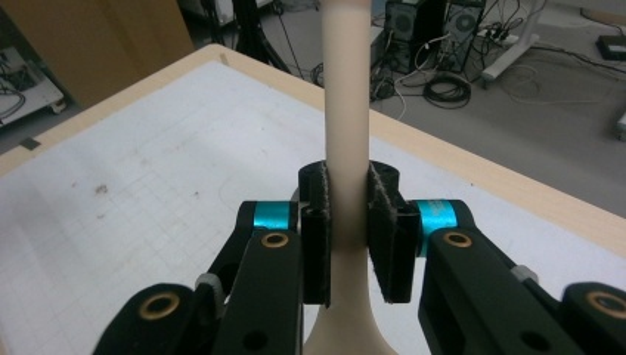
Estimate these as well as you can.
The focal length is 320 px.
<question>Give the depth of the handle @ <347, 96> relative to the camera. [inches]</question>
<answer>3.7 inches from the camera.</answer>
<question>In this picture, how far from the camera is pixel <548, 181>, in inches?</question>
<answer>That's 46.7 inches.</answer>
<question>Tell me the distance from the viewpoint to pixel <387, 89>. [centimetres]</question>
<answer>Roughly 164.9 centimetres from the viewpoint.</answer>
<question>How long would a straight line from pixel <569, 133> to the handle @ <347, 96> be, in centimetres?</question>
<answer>162.8 centimetres or so.</answer>
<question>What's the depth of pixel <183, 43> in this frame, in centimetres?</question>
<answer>Somewhere near 190.0 centimetres.</answer>
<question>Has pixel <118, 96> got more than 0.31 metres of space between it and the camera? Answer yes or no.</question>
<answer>Yes</answer>
